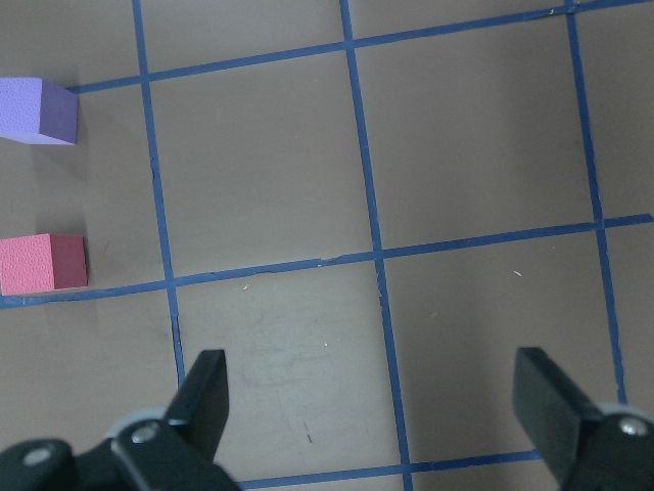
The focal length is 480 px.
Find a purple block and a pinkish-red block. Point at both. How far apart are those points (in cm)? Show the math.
Purple block: pixel (37, 109), depth ≈ 49.7 cm
Pinkish-red block: pixel (46, 261), depth ≈ 49.8 cm
Offset across the image ≈ 15.8 cm
Depth offset = 49.8 - 49.7 = 0.1 cm
Distance = √(offset across the image² + depth offset²) = √(15.8² + 0.1²) = 15.8 cm
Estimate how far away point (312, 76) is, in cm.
53.8
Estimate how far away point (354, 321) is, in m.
0.531
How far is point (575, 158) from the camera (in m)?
0.517
